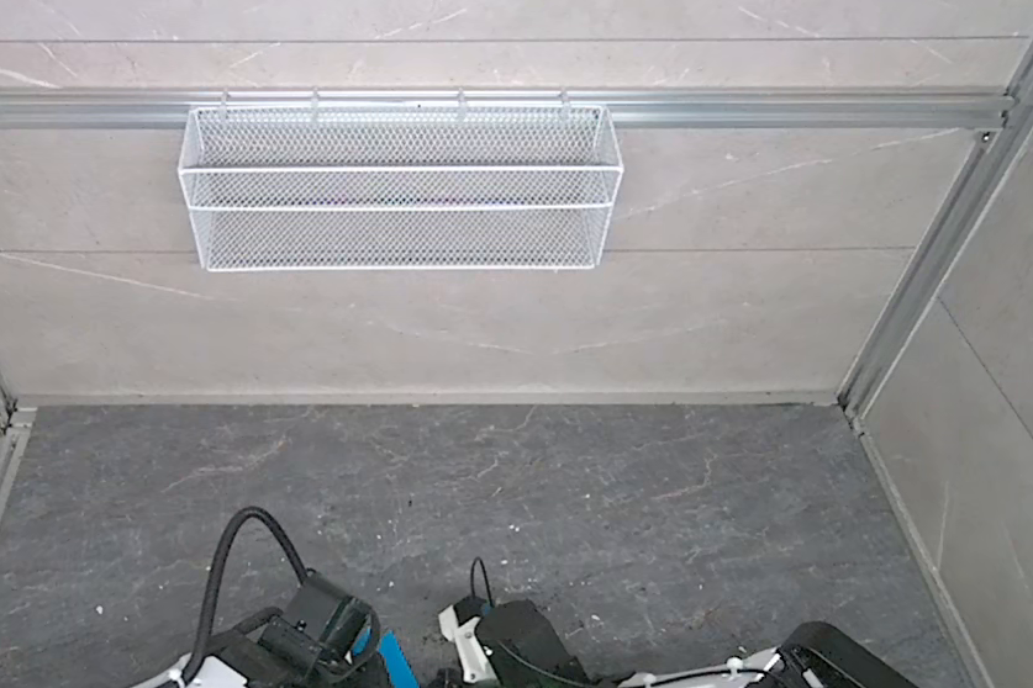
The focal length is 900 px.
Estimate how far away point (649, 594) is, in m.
1.04
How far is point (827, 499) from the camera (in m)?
1.14
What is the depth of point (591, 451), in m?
1.18
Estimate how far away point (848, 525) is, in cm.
111.4
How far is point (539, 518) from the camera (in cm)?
111.4
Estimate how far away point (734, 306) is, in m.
1.16
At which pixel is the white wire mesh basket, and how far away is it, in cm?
(305, 200), 103.0 cm
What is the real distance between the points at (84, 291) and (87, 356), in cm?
11.9
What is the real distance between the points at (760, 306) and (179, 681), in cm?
92.0
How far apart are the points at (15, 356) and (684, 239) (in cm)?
88.6
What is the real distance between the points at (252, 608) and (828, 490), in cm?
73.8
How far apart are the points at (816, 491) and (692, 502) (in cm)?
16.2
